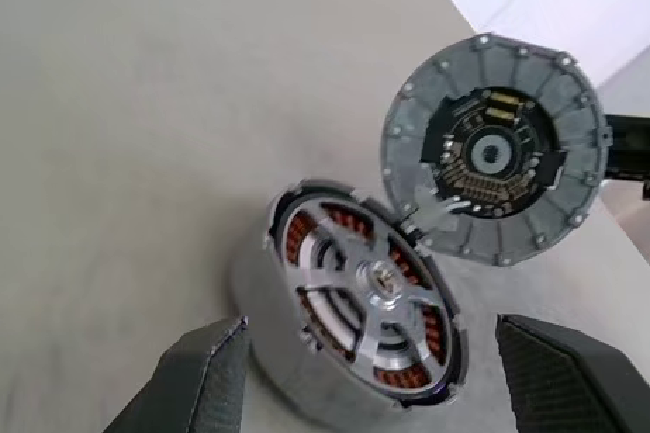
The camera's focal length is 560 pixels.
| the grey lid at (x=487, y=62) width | 8.4cm |
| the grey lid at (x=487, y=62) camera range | 20.4cm |
